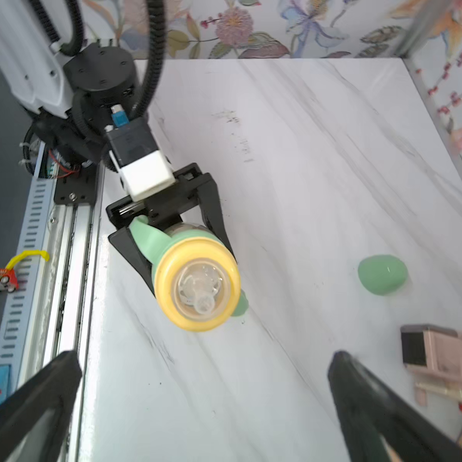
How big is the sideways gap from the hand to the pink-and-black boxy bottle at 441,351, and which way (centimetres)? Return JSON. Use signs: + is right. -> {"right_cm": 31.4}
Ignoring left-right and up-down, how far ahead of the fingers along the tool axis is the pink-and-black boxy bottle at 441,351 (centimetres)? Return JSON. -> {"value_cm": 17.4}
